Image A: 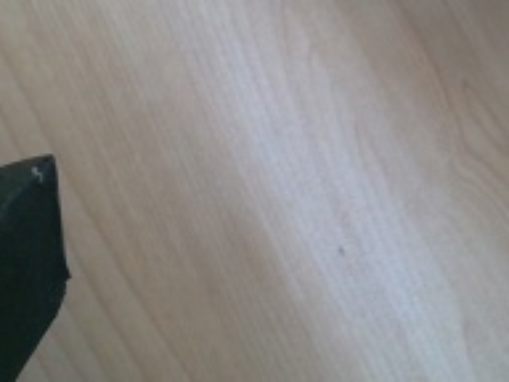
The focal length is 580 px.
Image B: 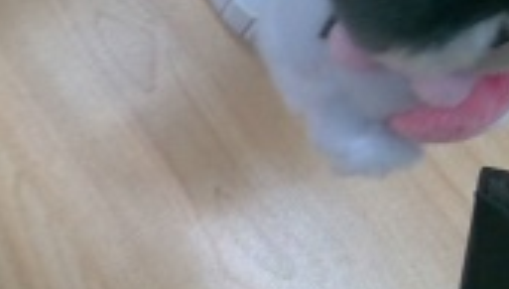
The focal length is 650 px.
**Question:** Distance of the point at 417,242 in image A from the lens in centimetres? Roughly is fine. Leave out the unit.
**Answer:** 22

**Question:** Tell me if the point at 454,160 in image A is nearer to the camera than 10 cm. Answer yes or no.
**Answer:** no

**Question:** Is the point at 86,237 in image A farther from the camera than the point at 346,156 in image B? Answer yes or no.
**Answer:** yes

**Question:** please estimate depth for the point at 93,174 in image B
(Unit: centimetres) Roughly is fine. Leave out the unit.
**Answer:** 20

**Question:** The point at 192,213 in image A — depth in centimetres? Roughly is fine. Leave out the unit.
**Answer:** 21

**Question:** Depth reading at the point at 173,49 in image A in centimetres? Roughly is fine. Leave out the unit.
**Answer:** 21

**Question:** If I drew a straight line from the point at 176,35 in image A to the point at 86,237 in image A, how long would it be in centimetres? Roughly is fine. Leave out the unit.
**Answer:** 8

